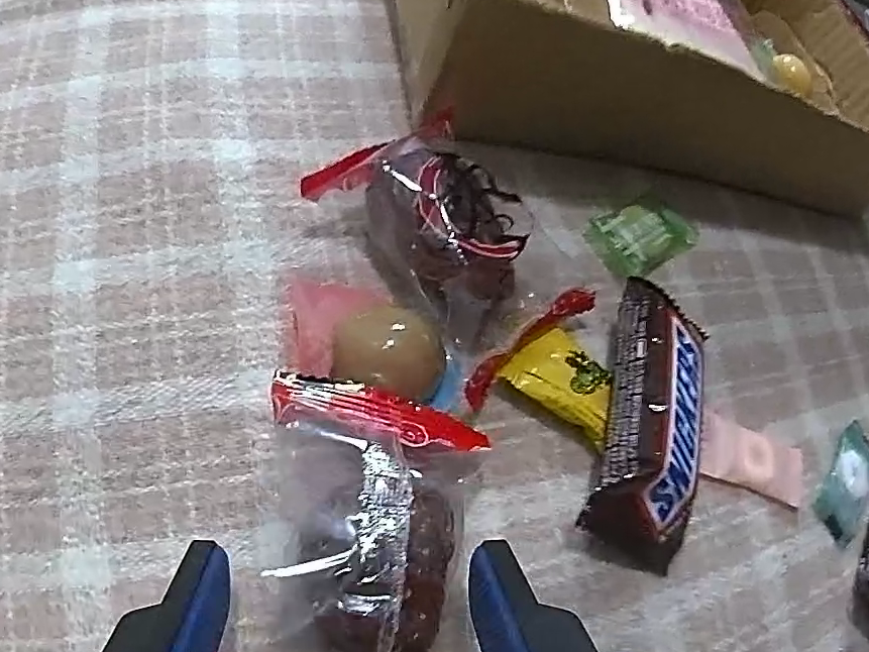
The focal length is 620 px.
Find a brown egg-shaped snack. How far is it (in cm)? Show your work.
Location: (387, 346)
Endpoints: (334, 334), (444, 364)
Apparent span = √((444 − 334)² + (364 − 334)²) = 114 px
Actual span ≈ 2.8 cm
Distance from the camera = focal length × actual span / apparent span = 620 × 2.8 / 114 = 15.2 cm
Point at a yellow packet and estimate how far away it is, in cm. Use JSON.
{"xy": [554, 373], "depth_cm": 16.3}
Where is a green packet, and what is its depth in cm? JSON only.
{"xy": [639, 236], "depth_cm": 19.2}
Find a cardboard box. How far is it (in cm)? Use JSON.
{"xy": [493, 45], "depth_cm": 15.1}
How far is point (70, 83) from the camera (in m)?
0.179
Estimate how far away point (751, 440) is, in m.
0.173
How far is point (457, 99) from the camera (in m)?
0.175
